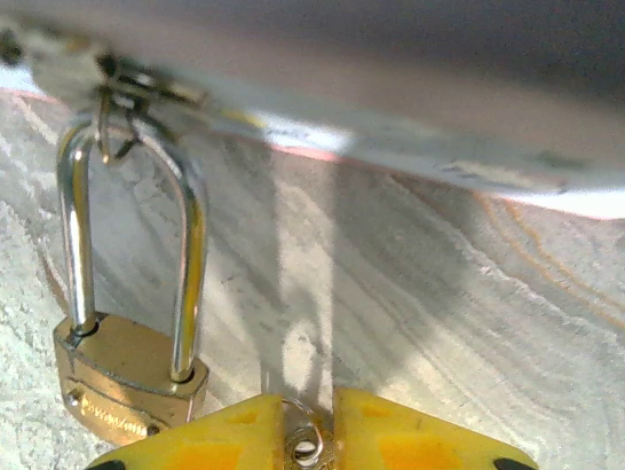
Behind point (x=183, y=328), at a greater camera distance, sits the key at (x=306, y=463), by 2.3 centimetres.
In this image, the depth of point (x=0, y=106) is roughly 10.5 centimetres.
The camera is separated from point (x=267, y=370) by 9.8 centimetres.
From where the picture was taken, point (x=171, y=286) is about 10.1 centimetres away.
